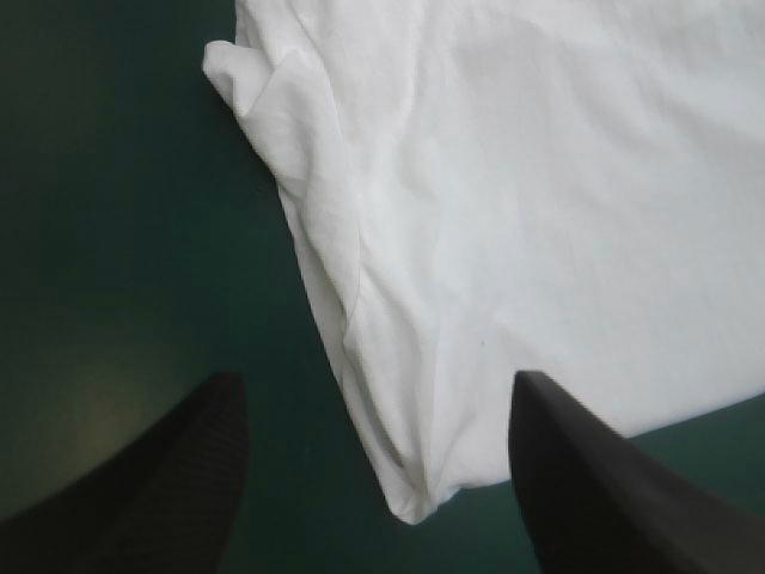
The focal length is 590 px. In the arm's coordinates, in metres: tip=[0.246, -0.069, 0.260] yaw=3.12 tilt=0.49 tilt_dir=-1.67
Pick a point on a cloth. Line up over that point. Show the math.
Cloth: at (521, 182)
Going straight down, the gripper lands at: (368, 367)
Offset right in the picture ≈ 0.085 m
Offset up in the picture ≈ 0.094 m
Picture right, in the arm's axes = (cos(yaw), sin(yaw)) = (cos(3.12), sin(3.12)) = (-1.000, 0.022)
Picture up, in the arm's axes = (-sin(yaw), cos(yaw)) = (-0.022, -1.000)
Move = offset right × picture right + offset up × picture up = 0.085 × (-1.000, 0.022) + 0.094 × (-0.022, -1.000) = (-0.087, -0.092) m
Target = tip + move = (0.246, -0.069) + (-0.087, -0.092) = (0.159, -0.161) m
Length of the move = √((-0.087)² + (-0.092)²) = 0.127 m
Lined up to begin with (within 0.02 m)? 0.127 ≥ 0.02, so no
